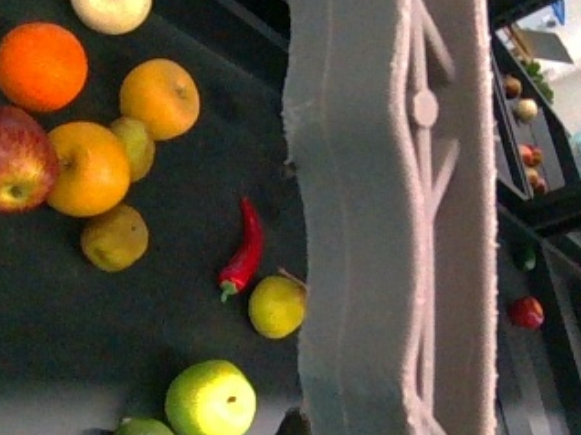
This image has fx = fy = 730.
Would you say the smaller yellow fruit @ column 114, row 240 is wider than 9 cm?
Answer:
No.
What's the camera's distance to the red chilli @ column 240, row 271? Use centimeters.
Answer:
I'd estimate 80.7 cm.
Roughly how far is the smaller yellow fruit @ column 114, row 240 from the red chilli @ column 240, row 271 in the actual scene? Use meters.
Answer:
That's roughly 0.195 m.
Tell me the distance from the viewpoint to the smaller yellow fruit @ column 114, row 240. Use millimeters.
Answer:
642 mm from the camera.
